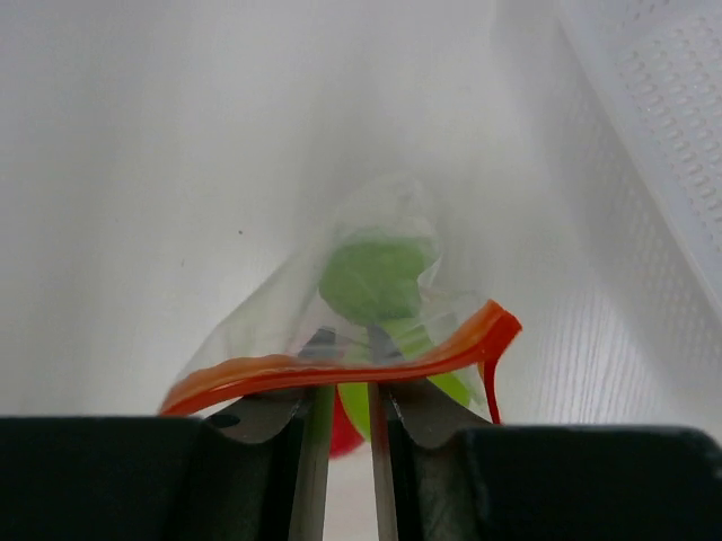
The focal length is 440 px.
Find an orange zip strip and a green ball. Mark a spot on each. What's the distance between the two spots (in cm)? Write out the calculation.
Orange zip strip: at (279, 371), depth ≈ 10.0 cm
Green ball: at (367, 284), depth ≈ 35.9 cm
Offset across the image ≈ 2.7 cm
Depth offset = 35.9 - 10.0 = 25.9 cm
Straight-line distance = √(offset across the image² + depth offset²) = √(2.7² + 25.9²) = 26.0 cm
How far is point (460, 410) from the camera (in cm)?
8.0
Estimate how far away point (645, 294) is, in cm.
32.0
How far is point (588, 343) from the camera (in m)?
0.329
